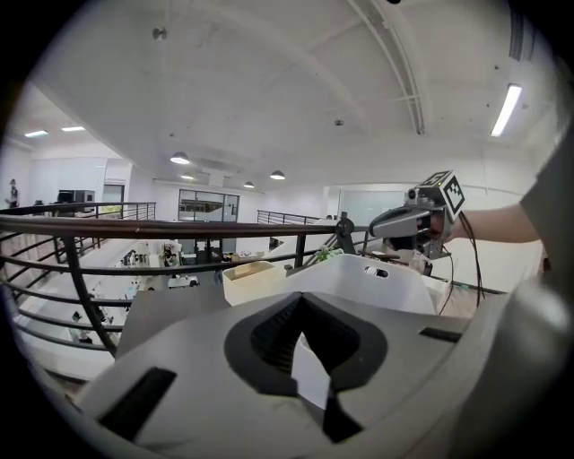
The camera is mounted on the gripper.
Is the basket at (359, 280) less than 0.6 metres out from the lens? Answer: Yes
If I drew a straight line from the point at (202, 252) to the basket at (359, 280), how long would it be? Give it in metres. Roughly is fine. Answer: 8.4 metres
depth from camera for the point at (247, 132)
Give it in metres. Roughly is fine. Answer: 3.5 metres
